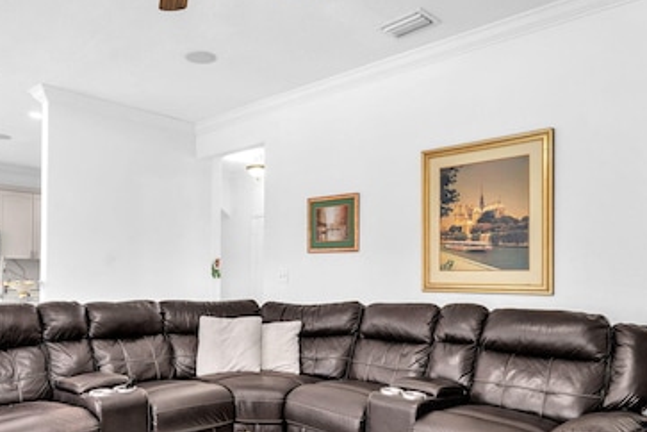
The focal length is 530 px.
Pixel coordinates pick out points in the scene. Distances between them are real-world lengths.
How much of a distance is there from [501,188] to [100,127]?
352 centimetres

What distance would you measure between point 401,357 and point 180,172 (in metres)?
3.17

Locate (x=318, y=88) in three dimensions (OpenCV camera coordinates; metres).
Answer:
(-0.07, -1.07, 4.70)

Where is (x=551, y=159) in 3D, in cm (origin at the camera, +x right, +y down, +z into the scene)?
(138, -32, 347)

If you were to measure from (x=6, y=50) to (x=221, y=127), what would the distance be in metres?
2.14

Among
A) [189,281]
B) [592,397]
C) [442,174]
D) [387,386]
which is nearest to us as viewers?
[592,397]

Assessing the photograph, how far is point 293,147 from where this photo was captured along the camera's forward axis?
16.2 feet

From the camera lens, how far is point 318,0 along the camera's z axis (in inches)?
130

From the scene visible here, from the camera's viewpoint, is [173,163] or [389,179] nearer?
[389,179]

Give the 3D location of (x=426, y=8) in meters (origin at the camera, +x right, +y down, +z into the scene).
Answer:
(0.61, -1.25, 3.46)

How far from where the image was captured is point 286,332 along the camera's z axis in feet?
13.1

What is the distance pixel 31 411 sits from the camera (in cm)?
256

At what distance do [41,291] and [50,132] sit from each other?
1386mm

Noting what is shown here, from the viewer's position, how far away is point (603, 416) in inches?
95.4

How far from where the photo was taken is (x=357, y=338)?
3.85m

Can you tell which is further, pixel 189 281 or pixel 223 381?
pixel 189 281

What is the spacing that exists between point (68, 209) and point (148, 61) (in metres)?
1.51

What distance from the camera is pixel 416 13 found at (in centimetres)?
351

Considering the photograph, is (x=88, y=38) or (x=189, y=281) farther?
(x=189, y=281)

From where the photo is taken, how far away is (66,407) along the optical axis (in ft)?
8.76

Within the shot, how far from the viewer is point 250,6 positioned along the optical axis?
10.9 feet

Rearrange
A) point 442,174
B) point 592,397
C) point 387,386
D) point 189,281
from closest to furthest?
point 592,397 < point 387,386 < point 442,174 < point 189,281

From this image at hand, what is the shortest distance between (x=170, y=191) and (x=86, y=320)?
2159 millimetres
